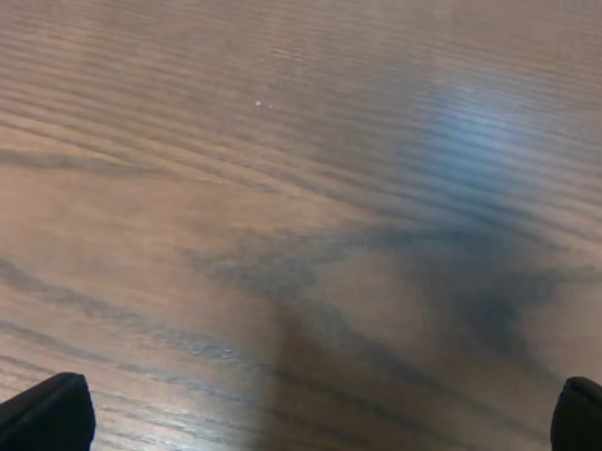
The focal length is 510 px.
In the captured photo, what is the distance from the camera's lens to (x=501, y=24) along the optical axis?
26.6cm

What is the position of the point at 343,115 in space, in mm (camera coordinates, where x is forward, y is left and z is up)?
(248, -21, 54)

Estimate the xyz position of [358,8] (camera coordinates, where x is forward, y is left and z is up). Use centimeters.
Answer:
(27.4, -3.2, 11.9)

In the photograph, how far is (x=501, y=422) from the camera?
0.194 metres

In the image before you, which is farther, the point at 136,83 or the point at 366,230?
the point at 136,83

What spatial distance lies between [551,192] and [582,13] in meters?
0.114

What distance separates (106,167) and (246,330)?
10.5 cm

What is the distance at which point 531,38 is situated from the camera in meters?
0.262

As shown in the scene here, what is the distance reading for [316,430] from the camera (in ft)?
0.643

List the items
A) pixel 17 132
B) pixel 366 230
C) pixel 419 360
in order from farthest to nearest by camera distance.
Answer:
pixel 17 132
pixel 366 230
pixel 419 360

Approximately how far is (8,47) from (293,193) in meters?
0.177

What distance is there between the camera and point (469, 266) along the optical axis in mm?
217

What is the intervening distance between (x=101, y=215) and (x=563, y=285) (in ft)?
0.679

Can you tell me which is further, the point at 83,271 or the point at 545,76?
the point at 545,76

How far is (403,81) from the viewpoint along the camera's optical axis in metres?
0.255

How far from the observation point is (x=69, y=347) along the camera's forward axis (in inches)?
8.33

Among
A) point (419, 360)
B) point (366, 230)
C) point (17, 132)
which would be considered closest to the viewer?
point (419, 360)

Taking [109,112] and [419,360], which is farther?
[109,112]

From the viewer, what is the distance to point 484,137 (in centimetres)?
24.1

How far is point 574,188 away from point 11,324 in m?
0.256

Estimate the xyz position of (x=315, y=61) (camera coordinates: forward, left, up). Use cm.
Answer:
(26.1, -0.7, 8.5)

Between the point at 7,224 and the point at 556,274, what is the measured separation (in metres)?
0.246

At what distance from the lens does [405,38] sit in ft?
0.868
